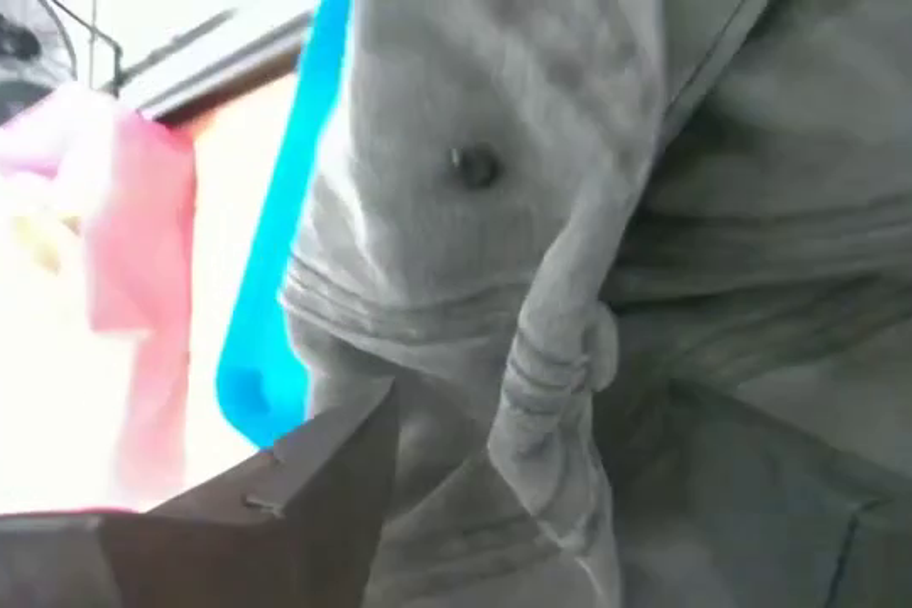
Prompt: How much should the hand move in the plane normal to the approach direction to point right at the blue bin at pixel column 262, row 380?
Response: Left 10.2 cm; down 5.1 cm.

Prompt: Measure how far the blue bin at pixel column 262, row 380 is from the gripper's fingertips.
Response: 15.4 cm.

